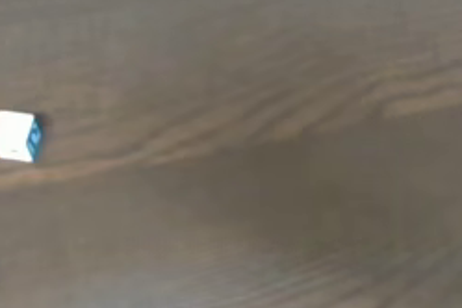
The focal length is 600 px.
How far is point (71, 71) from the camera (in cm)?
56.9
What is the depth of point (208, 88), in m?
0.569
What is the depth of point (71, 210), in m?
0.504
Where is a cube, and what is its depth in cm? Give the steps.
Location: (13, 138)
Opposite edges: (12, 158), (19, 112)
Size in pixels = √((19 - 12)² + (158 - 112)²) = 47 px
Actual size ≈ 3.9 cm
Depth = focal length · actual size / size in pixels = 600 · 3.9 / 47 = 49.8 cm
